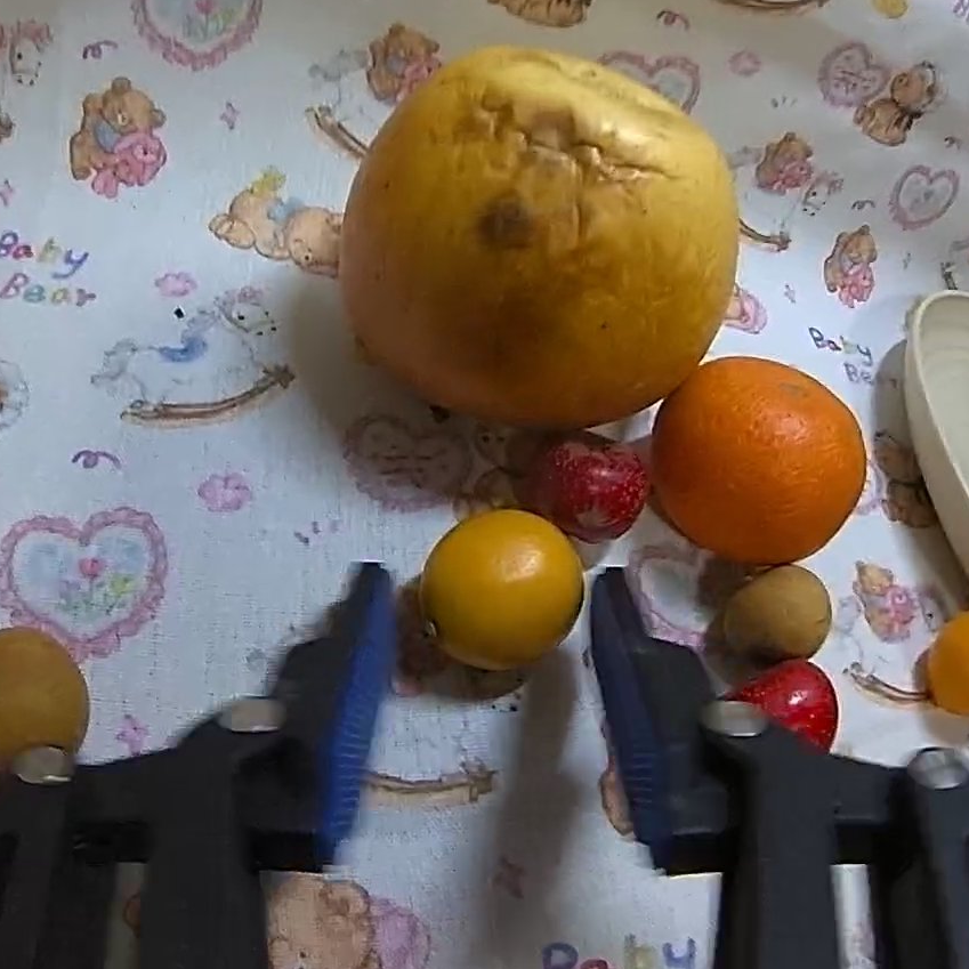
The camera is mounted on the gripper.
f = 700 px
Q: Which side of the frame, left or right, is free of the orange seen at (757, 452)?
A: left
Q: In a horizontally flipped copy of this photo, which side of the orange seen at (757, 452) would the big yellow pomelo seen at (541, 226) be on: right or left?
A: right
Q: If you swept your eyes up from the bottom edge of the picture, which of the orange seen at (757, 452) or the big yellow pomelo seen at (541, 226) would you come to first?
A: the orange
